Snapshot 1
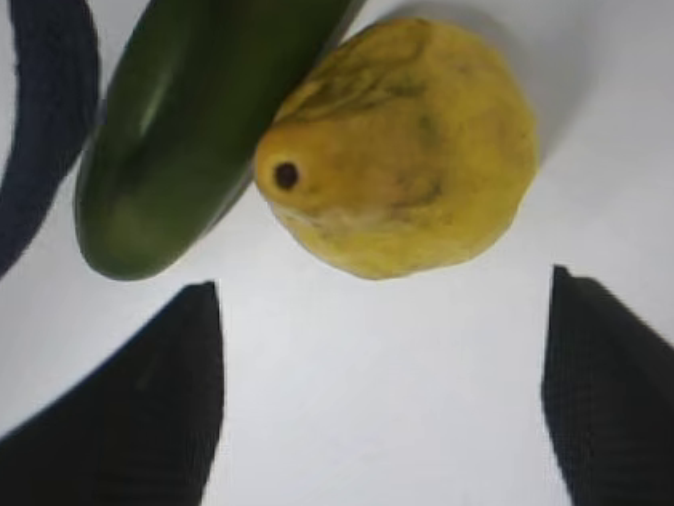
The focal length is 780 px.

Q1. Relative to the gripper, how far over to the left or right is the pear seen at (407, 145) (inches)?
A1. right: 0.2

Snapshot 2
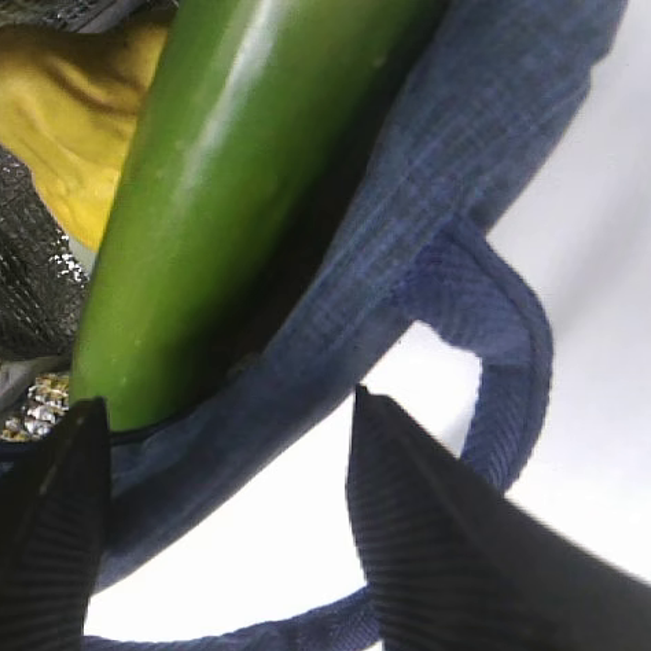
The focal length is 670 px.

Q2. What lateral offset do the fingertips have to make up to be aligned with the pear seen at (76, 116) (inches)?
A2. left: 1.3

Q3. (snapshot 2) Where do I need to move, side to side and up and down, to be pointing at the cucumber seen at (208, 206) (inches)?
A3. left: 0.1, up: 1.4

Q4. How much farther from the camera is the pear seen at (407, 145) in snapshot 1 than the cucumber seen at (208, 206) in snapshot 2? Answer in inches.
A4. 1.5

